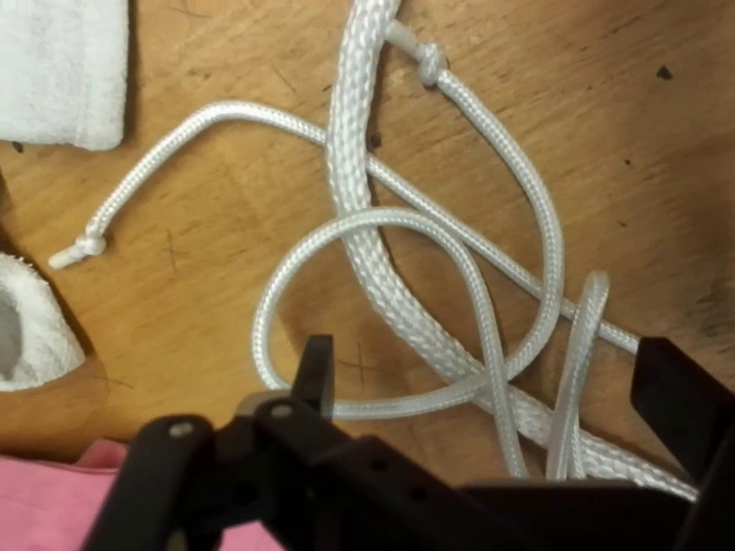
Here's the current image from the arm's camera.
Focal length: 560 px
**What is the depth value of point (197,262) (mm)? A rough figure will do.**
220 mm

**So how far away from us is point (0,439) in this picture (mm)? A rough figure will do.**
261 mm

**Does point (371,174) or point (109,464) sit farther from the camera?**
point (109,464)

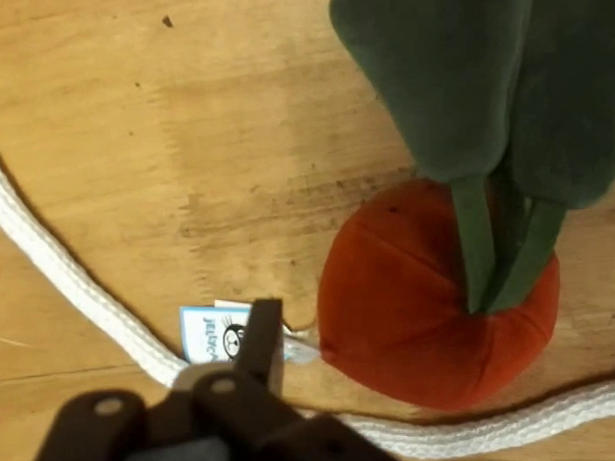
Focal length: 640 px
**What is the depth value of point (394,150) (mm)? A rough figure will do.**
251 mm

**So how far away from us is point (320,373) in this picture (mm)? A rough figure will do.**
289 mm

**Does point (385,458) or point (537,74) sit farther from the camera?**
point (537,74)

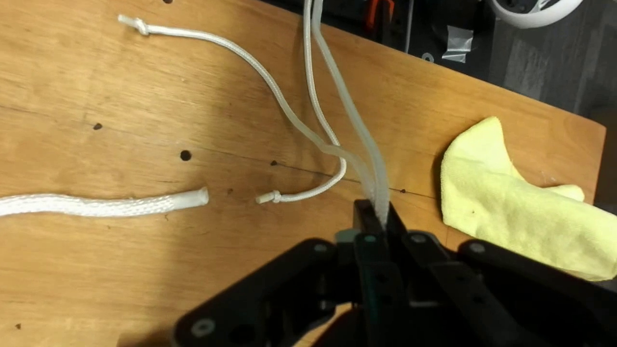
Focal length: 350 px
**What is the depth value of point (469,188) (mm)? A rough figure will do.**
350 mm

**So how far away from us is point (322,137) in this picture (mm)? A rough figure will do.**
344 mm

